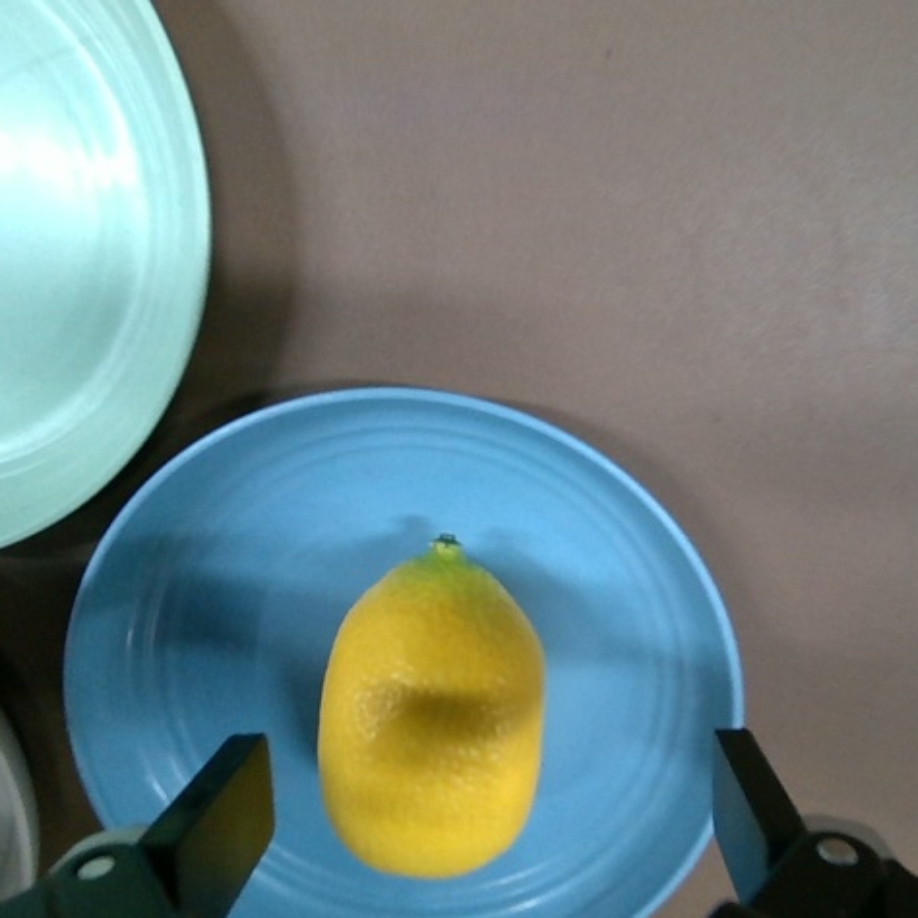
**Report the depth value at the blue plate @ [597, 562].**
22.3 cm

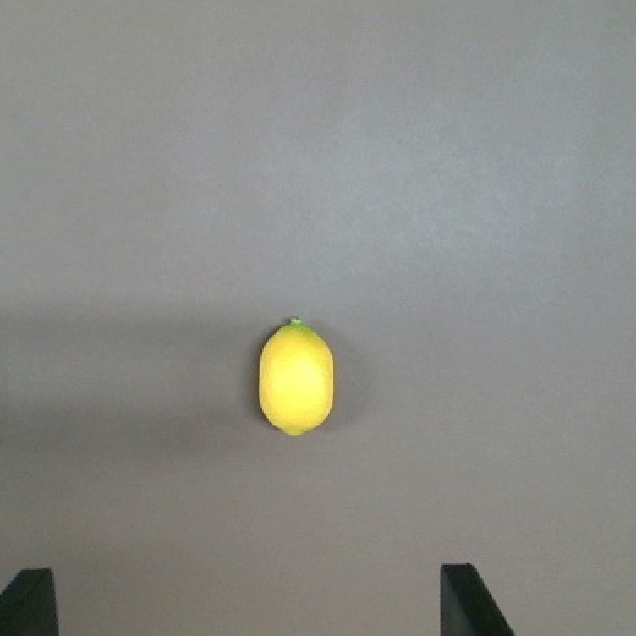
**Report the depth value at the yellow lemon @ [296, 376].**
50.0 cm

